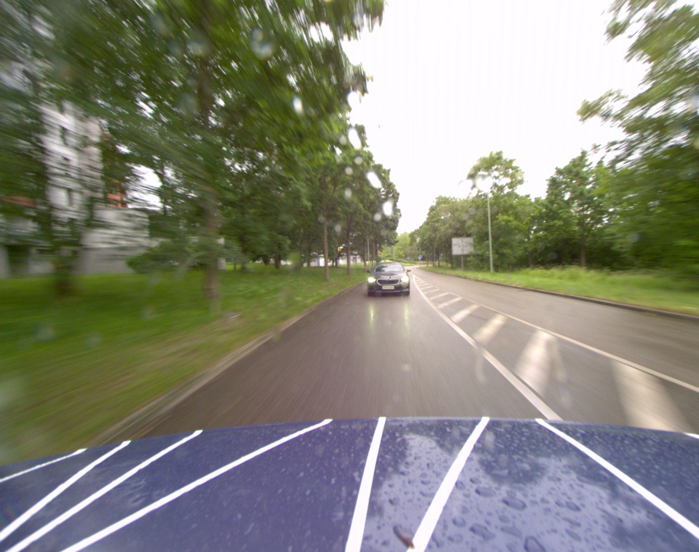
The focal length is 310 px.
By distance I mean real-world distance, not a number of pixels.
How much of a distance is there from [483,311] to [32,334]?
9.22 m

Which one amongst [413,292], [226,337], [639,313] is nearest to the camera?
[226,337]

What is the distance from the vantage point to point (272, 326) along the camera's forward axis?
7.24m

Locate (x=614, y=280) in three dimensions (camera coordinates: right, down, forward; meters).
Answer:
(12.75, 0.23, 13.31)

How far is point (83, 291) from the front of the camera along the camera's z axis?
9.19 meters

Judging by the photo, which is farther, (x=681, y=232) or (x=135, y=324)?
(x=681, y=232)

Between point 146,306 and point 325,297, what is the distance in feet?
19.5

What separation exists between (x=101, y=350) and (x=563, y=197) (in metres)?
31.8

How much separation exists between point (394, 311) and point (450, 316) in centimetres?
188

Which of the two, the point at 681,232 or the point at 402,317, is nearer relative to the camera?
the point at 402,317

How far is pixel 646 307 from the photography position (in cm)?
755

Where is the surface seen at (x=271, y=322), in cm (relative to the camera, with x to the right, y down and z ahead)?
(-181, 112, 769)

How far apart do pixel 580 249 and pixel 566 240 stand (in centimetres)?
188

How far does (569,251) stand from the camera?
101 ft

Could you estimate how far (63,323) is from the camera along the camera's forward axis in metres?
5.72

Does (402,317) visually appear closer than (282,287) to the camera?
Yes

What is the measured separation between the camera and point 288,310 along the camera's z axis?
9.34 metres

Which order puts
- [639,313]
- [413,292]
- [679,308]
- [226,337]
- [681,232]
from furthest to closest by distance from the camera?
[413,292]
[681,232]
[639,313]
[679,308]
[226,337]

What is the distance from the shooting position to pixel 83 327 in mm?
5361

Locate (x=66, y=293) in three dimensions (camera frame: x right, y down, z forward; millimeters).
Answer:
(-6043, 369, 7411)

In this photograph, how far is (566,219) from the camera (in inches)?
965

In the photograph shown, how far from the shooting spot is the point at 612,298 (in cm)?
889

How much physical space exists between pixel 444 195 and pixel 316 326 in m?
46.8
